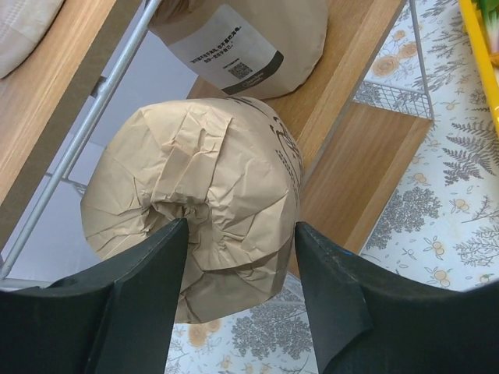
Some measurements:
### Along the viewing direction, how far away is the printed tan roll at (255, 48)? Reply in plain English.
The printed tan roll at (255, 48) is at a depth of 217 millimetres.

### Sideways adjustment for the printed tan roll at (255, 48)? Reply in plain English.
The lateral move that lines the hand up with the printed tan roll at (255, 48) is 9 millimetres right.

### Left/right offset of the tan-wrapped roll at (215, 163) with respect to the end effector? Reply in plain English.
Measured sideways from the fingers, the position of the tan-wrapped roll at (215, 163) is 9 millimetres left.

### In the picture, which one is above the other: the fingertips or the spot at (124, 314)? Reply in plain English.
In the picture, the fingertips are above the spot at (124, 314).

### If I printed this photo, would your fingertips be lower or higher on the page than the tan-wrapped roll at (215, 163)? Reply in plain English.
In the photo, the fingertips appear lower than the tan-wrapped roll at (215, 163).

